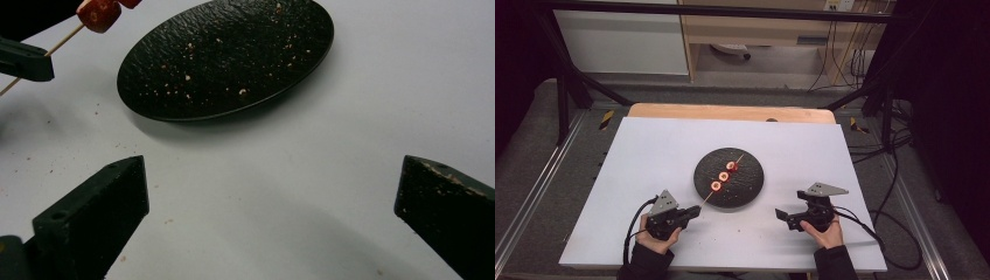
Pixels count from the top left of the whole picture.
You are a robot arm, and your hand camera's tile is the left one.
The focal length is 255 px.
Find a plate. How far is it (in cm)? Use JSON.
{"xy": [228, 55], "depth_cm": 24.6}
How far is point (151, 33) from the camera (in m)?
0.29
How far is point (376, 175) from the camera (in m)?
0.15
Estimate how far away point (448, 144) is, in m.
0.15
